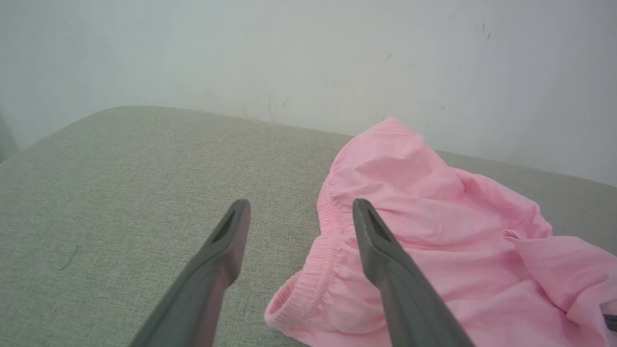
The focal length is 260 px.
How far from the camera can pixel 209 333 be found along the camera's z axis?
0.211 feet

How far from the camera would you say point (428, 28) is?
1.655 ft

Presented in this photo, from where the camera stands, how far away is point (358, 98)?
0.589m

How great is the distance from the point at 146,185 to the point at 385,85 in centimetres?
49.5

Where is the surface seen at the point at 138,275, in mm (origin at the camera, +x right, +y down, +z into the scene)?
(-127, 76, 186)

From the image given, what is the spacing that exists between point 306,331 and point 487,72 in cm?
61.9

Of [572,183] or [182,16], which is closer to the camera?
[572,183]

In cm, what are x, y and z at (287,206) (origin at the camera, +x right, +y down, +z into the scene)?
(-2.1, 3.4, 26.1)

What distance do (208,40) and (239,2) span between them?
0.102 meters

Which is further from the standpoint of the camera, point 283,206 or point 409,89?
point 409,89

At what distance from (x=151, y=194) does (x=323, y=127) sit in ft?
1.454

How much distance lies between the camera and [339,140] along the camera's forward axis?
1.413 ft

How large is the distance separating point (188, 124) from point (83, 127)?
0.155 meters

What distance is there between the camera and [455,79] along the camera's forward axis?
1.804 ft

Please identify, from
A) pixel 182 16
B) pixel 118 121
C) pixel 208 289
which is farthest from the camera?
pixel 182 16

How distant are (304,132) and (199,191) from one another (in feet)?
0.716

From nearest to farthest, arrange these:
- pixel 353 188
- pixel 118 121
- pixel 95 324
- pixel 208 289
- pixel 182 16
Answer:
pixel 208 289 < pixel 95 324 < pixel 353 188 < pixel 118 121 < pixel 182 16

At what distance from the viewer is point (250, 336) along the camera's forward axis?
0.537 ft

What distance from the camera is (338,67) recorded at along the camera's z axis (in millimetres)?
557

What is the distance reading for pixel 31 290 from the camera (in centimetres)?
16.7

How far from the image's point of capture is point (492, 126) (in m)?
0.595

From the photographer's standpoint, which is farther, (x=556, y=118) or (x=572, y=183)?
(x=556, y=118)

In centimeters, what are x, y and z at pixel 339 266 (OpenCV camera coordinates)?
(2.0, 6.0, 16.2)
